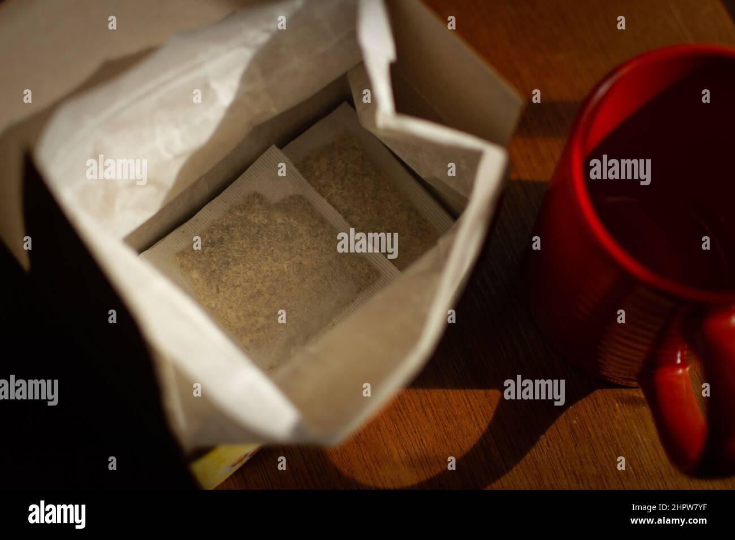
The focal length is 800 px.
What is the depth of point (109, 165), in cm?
19.8
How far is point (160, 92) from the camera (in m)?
0.20
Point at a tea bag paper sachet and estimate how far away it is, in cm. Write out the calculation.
Pixel: (269, 263)
Endpoints: (181, 225), (364, 300)
Size in pixels = √((364 - 181)² + (300 - 225)²) = 198 px
True size ≈ 5.6 cm
Depth = focal length · true size / size in pixels = 800 · 5.6 / 198 = 22.6 cm
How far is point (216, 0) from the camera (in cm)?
20.5
